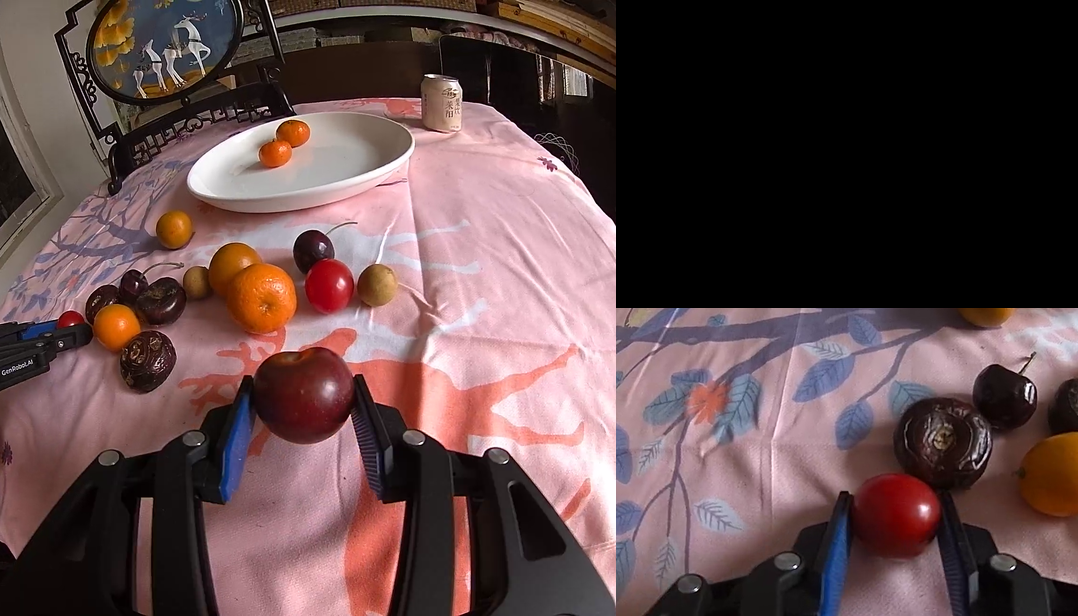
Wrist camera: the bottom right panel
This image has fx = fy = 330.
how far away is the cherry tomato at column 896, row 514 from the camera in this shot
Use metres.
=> ~0.102 metres
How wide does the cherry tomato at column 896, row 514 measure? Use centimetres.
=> ~3.0 centimetres
